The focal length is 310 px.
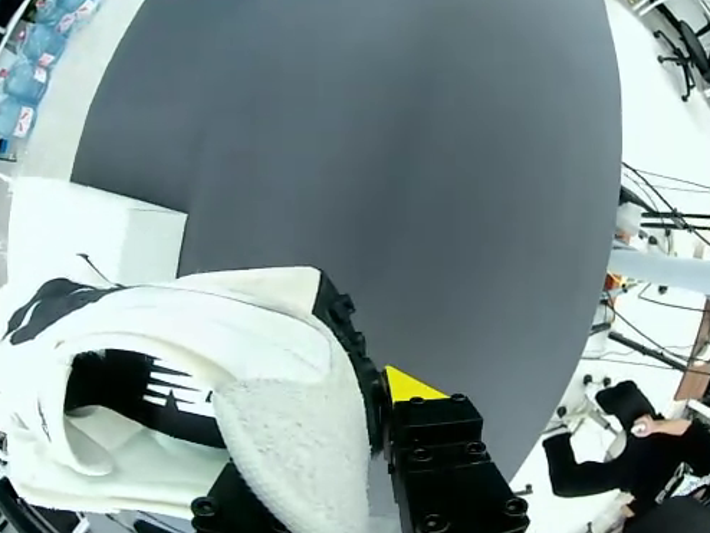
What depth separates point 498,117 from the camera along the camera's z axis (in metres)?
0.369

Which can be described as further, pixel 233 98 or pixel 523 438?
pixel 523 438

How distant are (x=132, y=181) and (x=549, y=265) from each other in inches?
25.87

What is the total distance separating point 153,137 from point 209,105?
10.5cm

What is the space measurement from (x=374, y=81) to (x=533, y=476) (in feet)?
7.330

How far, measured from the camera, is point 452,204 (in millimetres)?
384

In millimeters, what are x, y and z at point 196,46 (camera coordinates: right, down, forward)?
(-258, -346, 340)

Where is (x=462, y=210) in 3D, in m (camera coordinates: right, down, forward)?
(0.144, -0.074, 0.386)

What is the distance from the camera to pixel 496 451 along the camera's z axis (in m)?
0.442

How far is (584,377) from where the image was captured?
1243mm

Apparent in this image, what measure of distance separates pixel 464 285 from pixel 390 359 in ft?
0.480

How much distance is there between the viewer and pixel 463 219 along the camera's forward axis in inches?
15.24

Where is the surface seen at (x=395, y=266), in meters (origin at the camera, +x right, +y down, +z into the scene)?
(0.053, 0.000, 0.392)

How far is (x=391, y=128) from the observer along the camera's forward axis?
369 millimetres

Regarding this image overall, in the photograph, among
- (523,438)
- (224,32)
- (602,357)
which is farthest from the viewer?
(602,357)

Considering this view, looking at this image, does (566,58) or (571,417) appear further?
(571,417)

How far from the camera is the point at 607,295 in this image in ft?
2.746

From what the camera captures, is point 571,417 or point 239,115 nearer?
point 239,115

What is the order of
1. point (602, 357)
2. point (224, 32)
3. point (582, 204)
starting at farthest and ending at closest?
point (602, 357), point (582, 204), point (224, 32)

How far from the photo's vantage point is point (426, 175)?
0.379 m

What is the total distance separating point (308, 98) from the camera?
1.183 feet

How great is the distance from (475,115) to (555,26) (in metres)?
0.324

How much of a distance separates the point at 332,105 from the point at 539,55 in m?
0.377
